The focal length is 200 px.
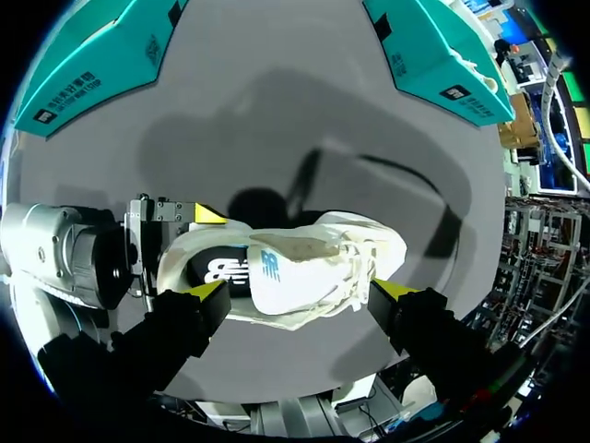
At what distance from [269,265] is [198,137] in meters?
0.18

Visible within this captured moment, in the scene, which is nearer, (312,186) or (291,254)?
(291,254)

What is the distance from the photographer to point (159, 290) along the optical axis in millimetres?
116

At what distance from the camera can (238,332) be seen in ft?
0.79

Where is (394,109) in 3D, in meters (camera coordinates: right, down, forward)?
(0.162, -0.175, 0.271)

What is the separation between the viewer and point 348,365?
29.5 centimetres

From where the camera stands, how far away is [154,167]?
200 millimetres

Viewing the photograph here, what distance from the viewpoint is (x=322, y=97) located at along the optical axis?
0.24m

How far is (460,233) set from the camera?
0.34 meters

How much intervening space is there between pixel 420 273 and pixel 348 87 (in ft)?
1.17

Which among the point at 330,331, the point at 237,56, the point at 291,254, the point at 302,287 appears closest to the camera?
the point at 291,254

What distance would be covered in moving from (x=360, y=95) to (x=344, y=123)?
0.211 ft

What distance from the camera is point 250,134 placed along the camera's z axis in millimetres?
227

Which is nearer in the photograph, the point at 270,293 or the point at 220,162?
the point at 270,293

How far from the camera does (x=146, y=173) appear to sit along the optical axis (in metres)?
0.20

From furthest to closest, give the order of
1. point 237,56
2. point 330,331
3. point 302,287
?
1. point 330,331
2. point 237,56
3. point 302,287

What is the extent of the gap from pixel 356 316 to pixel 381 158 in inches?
10.15

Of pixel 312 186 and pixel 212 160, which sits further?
pixel 312 186

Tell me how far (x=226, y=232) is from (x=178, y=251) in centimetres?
4.4

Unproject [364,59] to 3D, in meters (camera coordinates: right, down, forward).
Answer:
(0.115, -0.269, 0.252)

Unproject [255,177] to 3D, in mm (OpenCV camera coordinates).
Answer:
(-53, -43, 233)

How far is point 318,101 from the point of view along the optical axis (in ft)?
0.79

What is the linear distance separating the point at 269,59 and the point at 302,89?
73 millimetres
